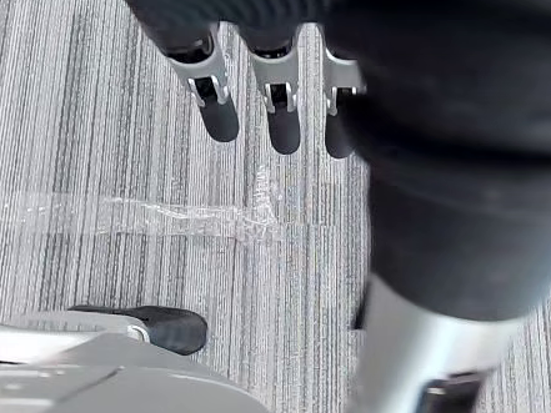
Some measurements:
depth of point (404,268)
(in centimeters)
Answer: 6.9
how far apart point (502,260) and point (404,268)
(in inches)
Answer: 0.7
